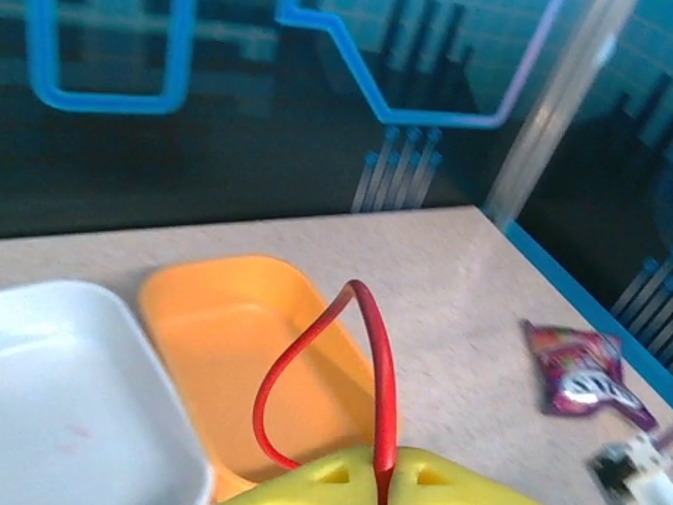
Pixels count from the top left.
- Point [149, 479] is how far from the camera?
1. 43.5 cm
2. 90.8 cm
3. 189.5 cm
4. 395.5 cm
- 1.
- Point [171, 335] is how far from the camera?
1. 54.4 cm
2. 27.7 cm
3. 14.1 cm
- 1.
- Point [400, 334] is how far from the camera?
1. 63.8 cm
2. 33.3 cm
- 1.
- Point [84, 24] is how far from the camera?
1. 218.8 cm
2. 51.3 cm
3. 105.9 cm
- 2.
